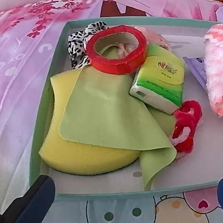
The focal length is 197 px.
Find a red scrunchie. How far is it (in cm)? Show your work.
Location: (186, 124)
Edges: (174, 123), (196, 130)
Apparent size = √((196 − 174)² + (130 − 123)²) = 23 px
Actual size ≈ 1.9 cm
Depth = focal length × actual size / apparent size = 197 × 1.9 / 23 = 16.3 cm
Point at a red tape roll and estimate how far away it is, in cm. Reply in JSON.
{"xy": [117, 49], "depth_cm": 19.2}
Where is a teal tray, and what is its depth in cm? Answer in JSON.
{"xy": [42, 111], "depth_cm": 15.7}
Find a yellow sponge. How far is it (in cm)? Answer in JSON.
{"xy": [80, 153], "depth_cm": 13.6}
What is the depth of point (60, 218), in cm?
13.5
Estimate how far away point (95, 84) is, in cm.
16.8
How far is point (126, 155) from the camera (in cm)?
13.9
